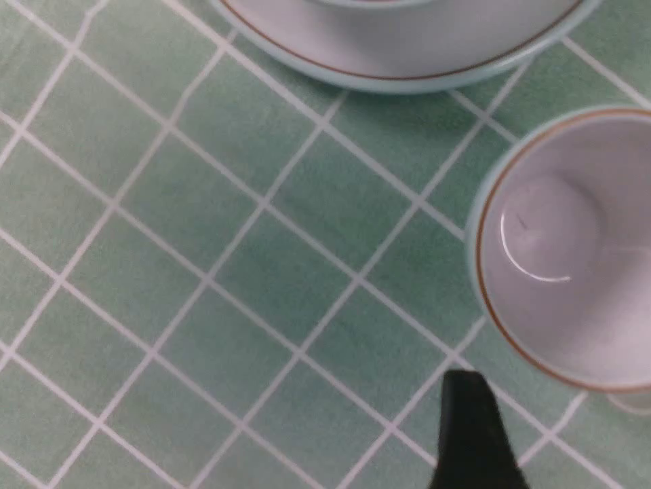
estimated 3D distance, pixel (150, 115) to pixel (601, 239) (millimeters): 184
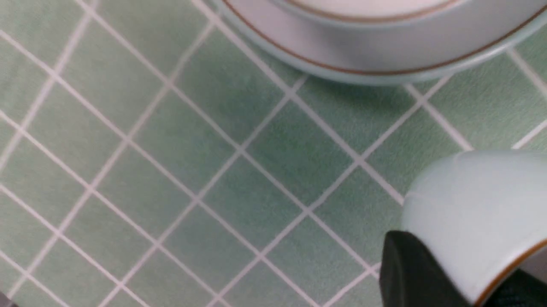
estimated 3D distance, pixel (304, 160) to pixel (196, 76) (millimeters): 67
